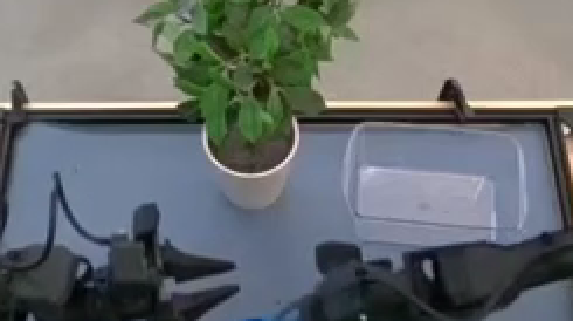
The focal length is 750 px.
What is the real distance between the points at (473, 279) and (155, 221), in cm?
33.5
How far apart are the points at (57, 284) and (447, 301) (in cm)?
38.9
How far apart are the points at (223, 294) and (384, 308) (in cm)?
17.5
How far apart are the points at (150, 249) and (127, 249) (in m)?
0.071
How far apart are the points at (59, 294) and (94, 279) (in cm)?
7.4
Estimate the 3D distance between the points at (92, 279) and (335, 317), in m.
0.259
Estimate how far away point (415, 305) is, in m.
0.738
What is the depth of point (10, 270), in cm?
70.9
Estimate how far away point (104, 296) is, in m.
0.766
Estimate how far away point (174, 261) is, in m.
0.787
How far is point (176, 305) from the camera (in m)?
0.761
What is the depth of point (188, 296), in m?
0.777
